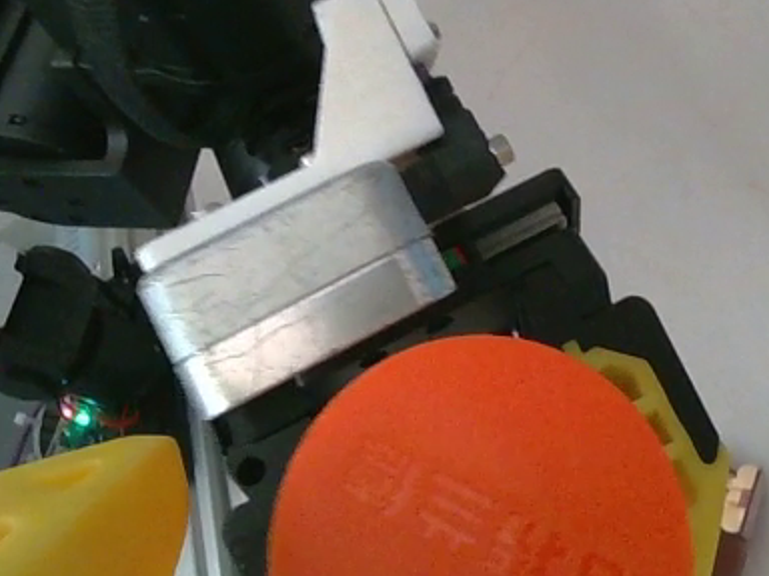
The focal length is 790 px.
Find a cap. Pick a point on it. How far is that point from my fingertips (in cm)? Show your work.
Where the fingertips would meet: at (500, 477), depth ≈ 9.4 cm
Cap: at (477, 519), depth ≈ 8.3 cm
Forward = object depth - fingertip depth = 8.3 - 9.4 = -1.1 cm
Right of the fingertips ≈ -0.3 cm
Down from the fingertips ≈ 0.1 cm
Total distance = √(forward² + right² + down²) = √((-1.1)² + (-0.3)² + 0.1²) = 1.1 cm
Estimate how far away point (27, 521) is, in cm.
6.9
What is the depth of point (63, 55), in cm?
18.1
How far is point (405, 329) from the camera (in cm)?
11.9
